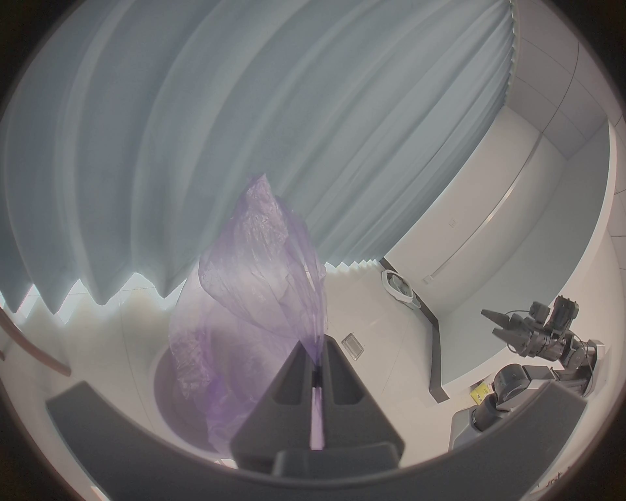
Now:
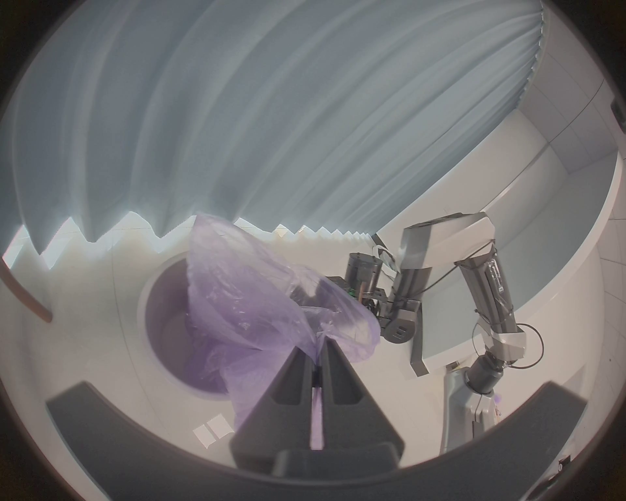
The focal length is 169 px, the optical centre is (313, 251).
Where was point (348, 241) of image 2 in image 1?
[354, 271]
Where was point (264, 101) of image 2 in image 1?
[245, 161]
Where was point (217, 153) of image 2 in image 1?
[208, 215]
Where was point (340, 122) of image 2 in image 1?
[326, 166]
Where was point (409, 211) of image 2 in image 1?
[415, 231]
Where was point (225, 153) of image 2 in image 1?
[215, 214]
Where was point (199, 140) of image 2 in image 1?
[184, 213]
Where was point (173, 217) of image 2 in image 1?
[173, 279]
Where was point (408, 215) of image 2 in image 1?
[413, 234]
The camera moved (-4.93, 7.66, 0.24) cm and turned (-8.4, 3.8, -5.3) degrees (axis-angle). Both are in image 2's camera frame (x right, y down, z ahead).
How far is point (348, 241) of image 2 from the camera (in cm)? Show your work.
Same point in image 1: (354, 271)
Lens distortion: small
Without the rotation = (354, 271) rotated by (8.4, -3.8, 5.3) degrees = (341, 249)
Disparity in y = 249 - 241 = 8 px, too small to triangulate
Depth by eye ≈ 140.4 cm
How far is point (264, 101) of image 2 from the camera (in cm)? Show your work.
Same point in image 1: (245, 161)
Lens distortion: too large to triangulate
Depth by eye ≈ 31.7 cm
